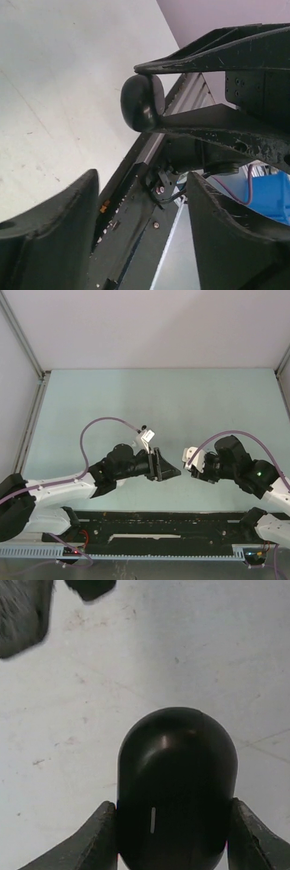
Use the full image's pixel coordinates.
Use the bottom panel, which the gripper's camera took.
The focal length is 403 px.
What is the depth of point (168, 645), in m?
0.28
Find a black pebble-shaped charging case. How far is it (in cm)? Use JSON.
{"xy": [176, 797], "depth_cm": 12.8}
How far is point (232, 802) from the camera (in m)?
0.14
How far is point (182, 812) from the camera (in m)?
0.13
